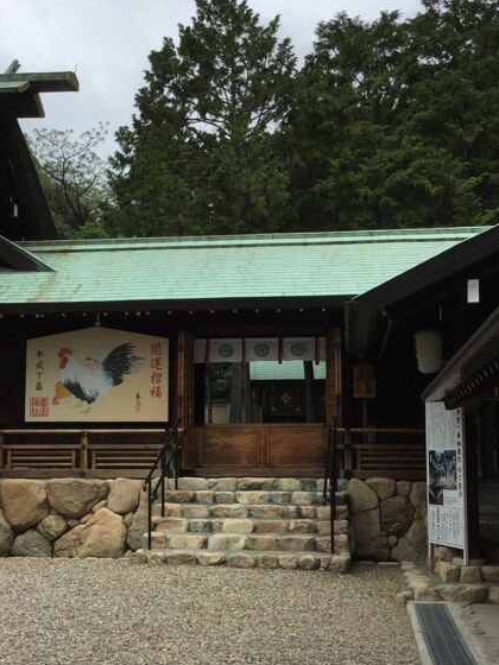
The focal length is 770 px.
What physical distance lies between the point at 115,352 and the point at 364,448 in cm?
425

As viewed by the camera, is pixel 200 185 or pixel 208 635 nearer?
pixel 208 635

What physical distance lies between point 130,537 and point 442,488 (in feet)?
14.2

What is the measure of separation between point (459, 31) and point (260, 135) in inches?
280

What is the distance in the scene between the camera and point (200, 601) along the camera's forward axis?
7.22 metres

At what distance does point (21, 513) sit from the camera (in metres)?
10.8

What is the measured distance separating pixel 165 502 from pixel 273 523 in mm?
1736

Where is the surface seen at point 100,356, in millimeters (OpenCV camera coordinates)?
(-2429, 399, 12357)

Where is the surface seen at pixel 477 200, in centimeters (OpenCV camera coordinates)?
(627, -364, 2175)

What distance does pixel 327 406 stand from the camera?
38.8ft

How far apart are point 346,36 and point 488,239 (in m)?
18.4

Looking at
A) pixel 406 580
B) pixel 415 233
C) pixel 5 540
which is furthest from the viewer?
pixel 415 233

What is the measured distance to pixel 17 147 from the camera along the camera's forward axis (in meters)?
16.6

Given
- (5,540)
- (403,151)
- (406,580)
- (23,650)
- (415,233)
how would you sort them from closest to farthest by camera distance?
(23,650) < (406,580) < (5,540) < (415,233) < (403,151)

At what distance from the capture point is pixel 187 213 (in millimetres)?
23248

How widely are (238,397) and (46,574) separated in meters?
14.1

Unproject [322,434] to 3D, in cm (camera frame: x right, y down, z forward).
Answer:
(114, 159, 1195)

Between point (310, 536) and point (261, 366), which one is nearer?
point (310, 536)

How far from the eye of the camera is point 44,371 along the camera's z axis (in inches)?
488

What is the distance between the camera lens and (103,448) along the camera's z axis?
1140 centimetres

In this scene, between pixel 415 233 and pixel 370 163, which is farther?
pixel 370 163

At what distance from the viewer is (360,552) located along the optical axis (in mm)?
10458

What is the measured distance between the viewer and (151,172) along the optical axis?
23.4 metres
